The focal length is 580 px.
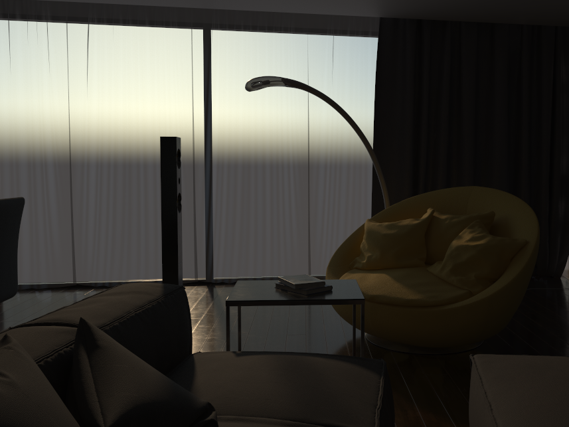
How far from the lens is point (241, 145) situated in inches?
225

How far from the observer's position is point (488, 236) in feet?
11.5

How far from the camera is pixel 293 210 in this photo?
228 inches

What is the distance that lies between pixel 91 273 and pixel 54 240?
44cm

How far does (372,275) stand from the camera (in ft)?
12.7

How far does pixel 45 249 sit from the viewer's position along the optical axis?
5704mm

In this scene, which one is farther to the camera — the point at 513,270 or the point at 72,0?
the point at 72,0

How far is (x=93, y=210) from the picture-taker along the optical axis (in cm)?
569

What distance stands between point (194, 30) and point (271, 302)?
3794 mm

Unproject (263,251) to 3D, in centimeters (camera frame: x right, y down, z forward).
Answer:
(-20, 37, 577)

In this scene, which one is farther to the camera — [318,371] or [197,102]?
[197,102]

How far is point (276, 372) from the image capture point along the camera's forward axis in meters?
1.99

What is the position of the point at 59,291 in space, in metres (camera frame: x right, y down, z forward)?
(-2.03, 0.71, 5.62)

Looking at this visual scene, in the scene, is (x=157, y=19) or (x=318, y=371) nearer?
(x=318, y=371)

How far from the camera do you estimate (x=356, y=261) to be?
13.8 ft

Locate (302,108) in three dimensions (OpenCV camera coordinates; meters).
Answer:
(0.18, -1.03, 5.73)

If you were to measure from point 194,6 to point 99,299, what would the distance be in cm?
363

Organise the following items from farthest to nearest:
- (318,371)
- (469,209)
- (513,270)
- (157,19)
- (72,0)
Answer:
(157,19) > (72,0) > (469,209) > (513,270) > (318,371)

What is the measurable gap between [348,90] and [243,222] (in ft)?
5.41

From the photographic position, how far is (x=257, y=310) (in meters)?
4.71

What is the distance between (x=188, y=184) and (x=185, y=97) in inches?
32.6

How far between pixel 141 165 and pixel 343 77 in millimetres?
2125

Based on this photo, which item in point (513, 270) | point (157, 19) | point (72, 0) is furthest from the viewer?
point (157, 19)
